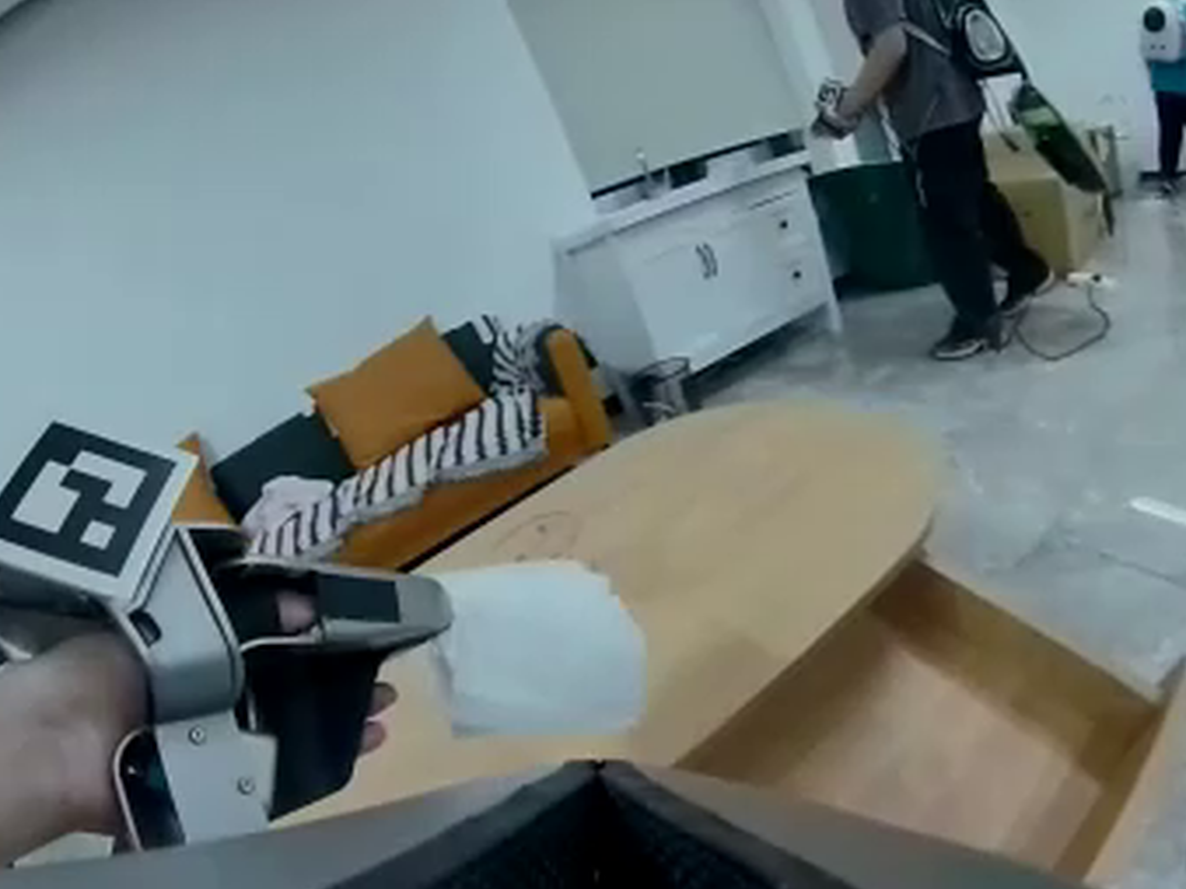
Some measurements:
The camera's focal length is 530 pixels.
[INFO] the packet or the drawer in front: The packet.
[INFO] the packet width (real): 9.9 cm.
